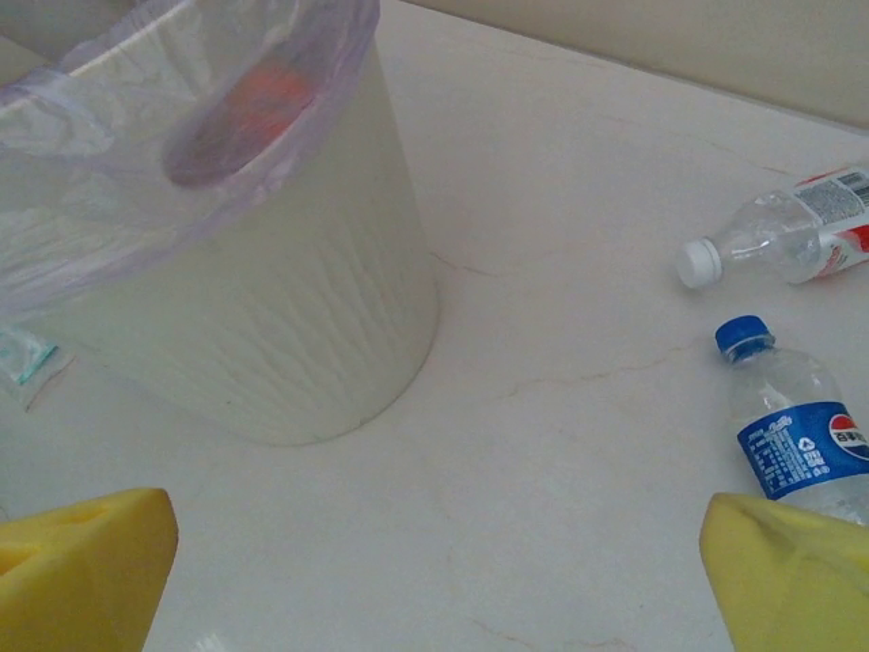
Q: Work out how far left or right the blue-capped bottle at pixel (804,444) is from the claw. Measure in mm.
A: Probably 194 mm to the right.
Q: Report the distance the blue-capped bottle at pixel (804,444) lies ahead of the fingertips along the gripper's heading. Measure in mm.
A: Around 154 mm forward.
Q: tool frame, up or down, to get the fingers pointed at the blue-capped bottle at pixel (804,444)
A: The gripper should go down.
